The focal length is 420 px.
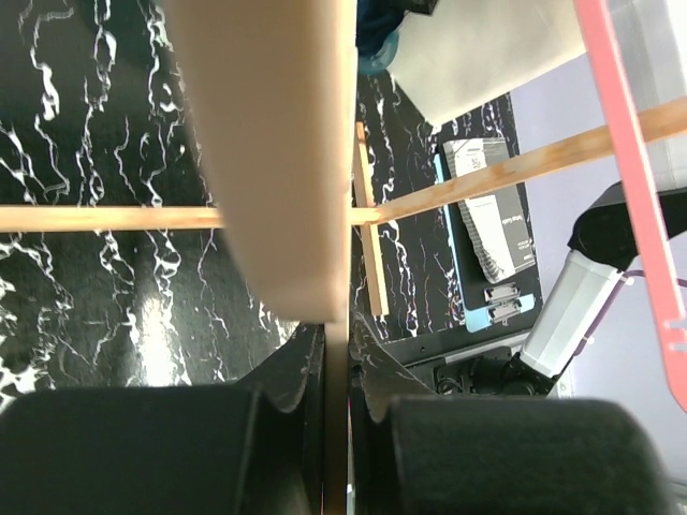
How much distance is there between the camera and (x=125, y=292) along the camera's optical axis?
409 mm

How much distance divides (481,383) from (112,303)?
528mm

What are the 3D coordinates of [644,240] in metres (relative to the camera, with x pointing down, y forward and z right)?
(-0.014, 0.273, 0.198)

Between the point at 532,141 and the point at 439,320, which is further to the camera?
the point at 532,141

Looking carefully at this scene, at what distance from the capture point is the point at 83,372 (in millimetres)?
381

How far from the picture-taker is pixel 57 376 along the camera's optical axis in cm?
36.9

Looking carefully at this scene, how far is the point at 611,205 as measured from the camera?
0.397m

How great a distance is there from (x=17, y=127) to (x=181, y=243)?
0.174 metres

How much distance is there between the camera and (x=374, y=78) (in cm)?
64.8

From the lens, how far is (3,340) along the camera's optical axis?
0.351 metres

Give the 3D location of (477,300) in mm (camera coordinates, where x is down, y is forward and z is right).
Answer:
(69, 727, 230)

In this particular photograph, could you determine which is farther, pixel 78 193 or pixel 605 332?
pixel 605 332

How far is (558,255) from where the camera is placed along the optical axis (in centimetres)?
87.0

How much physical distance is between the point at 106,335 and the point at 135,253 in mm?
83

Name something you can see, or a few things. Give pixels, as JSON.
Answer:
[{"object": "tan hanger", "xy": [279, 161]}]

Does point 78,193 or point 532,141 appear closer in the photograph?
point 78,193

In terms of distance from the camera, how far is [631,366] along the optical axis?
0.806 meters

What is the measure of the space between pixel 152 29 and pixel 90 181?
190mm
